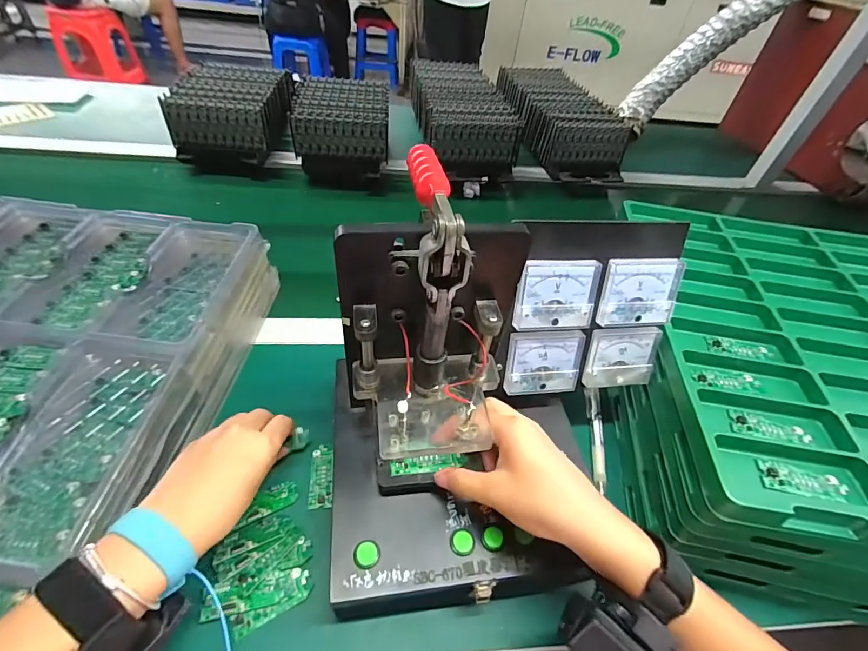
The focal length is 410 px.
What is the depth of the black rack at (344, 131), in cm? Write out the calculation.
Edges: (338, 78), (338, 184)
Actual size ≈ 20.3 cm
Apparent size = 184 − 78 = 106 px
Distance from the camera = focal length × actual size ÷ apparent size = 410 × 20.3 ÷ 106 = 78.5 cm
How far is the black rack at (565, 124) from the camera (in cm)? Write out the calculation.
Edges: (496, 87), (622, 179)
Actual size ≈ 34.6 cm
Apparent size = √((622 − 496)² + (179 − 87)²) = 156 px
Distance from the camera = focal length × actual size ÷ apparent size = 410 × 34.6 ÷ 156 = 90.9 cm
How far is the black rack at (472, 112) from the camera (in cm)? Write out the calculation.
Edges: (465, 64), (465, 181)
Actual size ≈ 24.5 cm
Apparent size = 181 − 64 = 117 px
Distance from the camera = focal length × actual size ÷ apparent size = 410 × 24.5 ÷ 117 = 85.9 cm
